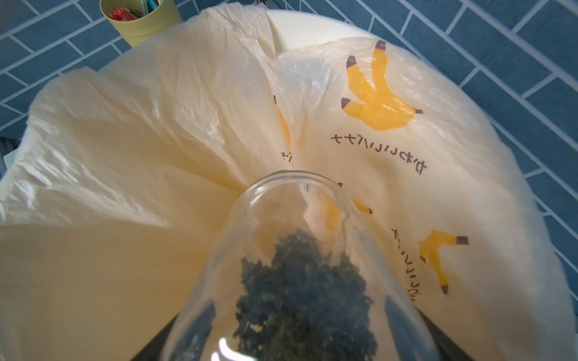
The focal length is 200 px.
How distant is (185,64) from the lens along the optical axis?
5.54 inches

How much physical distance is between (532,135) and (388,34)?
0.25 metres

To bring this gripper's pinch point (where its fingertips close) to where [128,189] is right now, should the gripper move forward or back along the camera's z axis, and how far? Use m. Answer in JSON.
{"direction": "forward", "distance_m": 0.026}

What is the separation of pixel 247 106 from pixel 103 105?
89 mm

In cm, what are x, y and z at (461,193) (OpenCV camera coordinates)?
(8.7, 0.3, 10.4)

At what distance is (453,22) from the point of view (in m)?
0.27

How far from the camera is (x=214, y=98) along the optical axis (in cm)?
15.7

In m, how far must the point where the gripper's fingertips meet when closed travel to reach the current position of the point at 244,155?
0.13

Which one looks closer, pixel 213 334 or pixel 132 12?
pixel 213 334

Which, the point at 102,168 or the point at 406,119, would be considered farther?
the point at 406,119

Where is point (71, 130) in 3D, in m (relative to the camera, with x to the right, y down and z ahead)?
(-0.107, -0.026, 0.098)

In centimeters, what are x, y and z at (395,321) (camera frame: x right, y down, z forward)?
(4.1, 5.0, 8.1)

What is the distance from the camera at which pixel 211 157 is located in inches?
6.94

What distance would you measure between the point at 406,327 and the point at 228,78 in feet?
0.57

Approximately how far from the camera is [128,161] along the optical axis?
122 mm

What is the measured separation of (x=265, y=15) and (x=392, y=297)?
17.2 cm

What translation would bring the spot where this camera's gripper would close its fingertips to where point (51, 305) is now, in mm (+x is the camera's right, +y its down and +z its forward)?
(-119, 3, 4)

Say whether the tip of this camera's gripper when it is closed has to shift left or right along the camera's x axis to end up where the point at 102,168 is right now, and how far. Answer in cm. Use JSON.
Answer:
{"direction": "left", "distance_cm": 10.2}

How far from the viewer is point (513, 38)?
0.768 ft

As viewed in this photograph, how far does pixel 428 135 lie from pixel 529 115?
0.27 metres

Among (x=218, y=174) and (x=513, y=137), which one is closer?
(x=218, y=174)

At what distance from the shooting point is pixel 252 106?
166 millimetres

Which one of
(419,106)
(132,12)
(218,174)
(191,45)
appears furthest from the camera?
(132,12)

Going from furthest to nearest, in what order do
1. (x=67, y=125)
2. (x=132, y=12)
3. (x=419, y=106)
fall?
(x=132, y=12) → (x=419, y=106) → (x=67, y=125)

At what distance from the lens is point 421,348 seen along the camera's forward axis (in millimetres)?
67

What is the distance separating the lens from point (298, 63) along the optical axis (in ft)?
0.47

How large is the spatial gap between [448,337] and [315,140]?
14.6 cm
